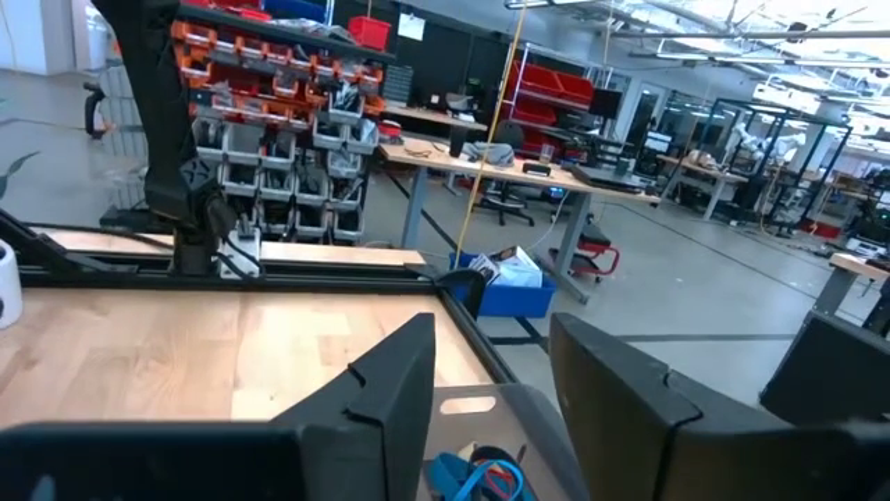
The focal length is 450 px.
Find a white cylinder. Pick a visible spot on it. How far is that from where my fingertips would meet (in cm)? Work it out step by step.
Where the fingertips would meet: pixel (491, 331), depth ≈ 10.9 cm
White cylinder: pixel (10, 285), depth ≈ 46.8 cm
Forward = object depth - fingertip depth = 46.8 - 10.9 = 35.9 cm
Right of the fingertips ≈ -47.0 cm
Down from the fingertips ≈ 1.5 cm
Straight-line distance = sqrt(forward^2 + right^2 + down^2) = sqrt(35.9^2 + (-47.0)^2 + 1.5^2) = 59.2 cm
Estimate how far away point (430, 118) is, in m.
4.364
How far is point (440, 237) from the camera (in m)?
3.528
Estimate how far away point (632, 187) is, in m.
2.721
